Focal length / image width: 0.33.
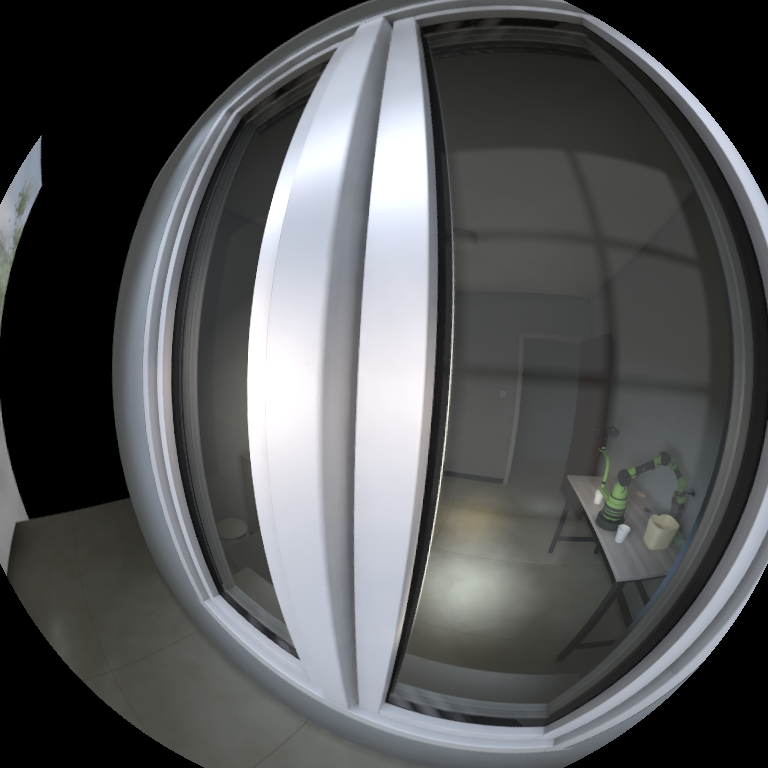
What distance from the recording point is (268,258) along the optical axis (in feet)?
0.59

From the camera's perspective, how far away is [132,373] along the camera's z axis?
0.42 metres

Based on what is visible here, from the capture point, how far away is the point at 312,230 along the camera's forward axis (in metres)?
0.13

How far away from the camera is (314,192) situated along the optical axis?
13.1 centimetres

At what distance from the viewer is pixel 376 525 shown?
14.3 centimetres

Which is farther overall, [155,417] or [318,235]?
[155,417]

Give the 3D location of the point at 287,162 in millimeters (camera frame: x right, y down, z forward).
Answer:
(-96, -221, 174)

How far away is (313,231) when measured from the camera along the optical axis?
0.13 m

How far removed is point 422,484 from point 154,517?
836 mm

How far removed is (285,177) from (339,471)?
0.26 metres

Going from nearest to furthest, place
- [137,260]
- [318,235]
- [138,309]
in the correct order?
1. [318,235]
2. [138,309]
3. [137,260]

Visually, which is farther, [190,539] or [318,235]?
[190,539]

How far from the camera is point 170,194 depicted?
1.188 ft

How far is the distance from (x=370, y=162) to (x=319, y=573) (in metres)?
0.31

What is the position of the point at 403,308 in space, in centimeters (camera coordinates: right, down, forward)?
(1.0, -4.0, 13.0)

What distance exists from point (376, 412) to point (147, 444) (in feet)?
1.79

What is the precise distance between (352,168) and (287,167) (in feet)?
0.35

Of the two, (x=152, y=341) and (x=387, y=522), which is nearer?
(x=387, y=522)

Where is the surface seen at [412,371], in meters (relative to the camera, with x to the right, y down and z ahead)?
(0.015, -0.006, 0.130)

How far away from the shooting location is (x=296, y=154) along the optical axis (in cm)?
16.9

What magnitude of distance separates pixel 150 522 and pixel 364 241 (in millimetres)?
1090

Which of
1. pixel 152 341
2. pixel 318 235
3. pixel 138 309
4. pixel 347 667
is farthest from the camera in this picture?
pixel 138 309

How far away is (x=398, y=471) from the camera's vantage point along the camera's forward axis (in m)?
0.14
